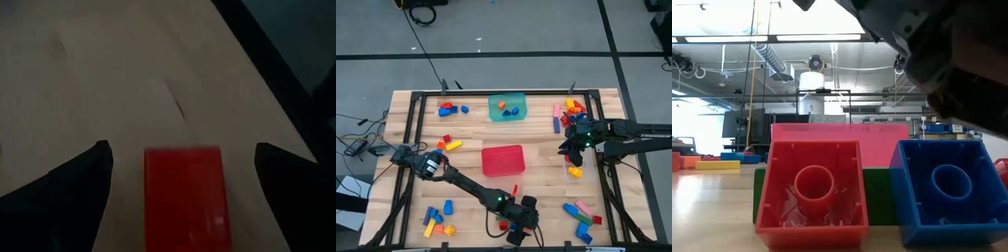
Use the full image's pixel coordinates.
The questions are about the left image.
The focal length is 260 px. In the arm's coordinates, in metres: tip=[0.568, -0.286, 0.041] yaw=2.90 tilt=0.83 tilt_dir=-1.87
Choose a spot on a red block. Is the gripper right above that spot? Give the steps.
Red block: at (185, 196)
Going straight down, the gripper lands at: (188, 156)
Error right in the picture ≈ -0.003 m
Error up in the picture ≈ -0.018 m
Picture right, in the arm's axes = (cos(yaw), sin(yaw)) = (cos(2.90), sin(2.90)) = (-0.971, 0.239)
Picture up, in the arm's axes = (-sin(yaw), cos(yaw)) = (-0.239, -0.971)
Move = error right · picture right + error up · picture up = -0.003 · (-0.971, 0.239) + (-0.018) · (-0.239, -0.971) = (0.007, 0.017) m
Target = tip + move = (0.568, -0.286) + (0.007, 0.017) = (0.575, -0.269) m
Length of the move = √(0.007² + 0.017²) = 0.018 m
Lined up (within 0.02 m)? 0.018 < 0.02, so yes
